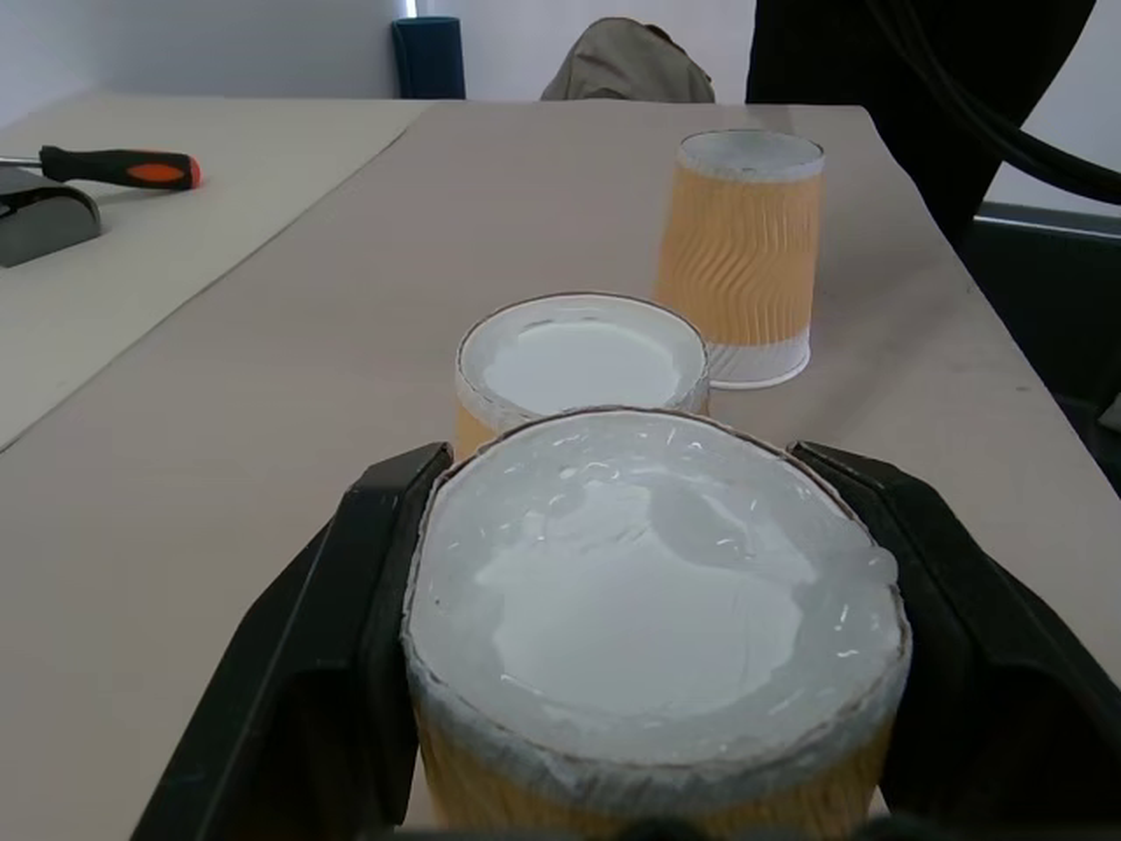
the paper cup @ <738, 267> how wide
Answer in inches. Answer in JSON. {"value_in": 2.3}
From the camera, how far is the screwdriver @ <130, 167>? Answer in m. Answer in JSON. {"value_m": 0.456}
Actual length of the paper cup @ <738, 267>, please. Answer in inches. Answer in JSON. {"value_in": 3.8}
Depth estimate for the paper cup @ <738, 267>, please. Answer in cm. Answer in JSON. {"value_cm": 24.8}
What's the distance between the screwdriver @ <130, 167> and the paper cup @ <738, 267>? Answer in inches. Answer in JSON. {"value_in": 16.7}
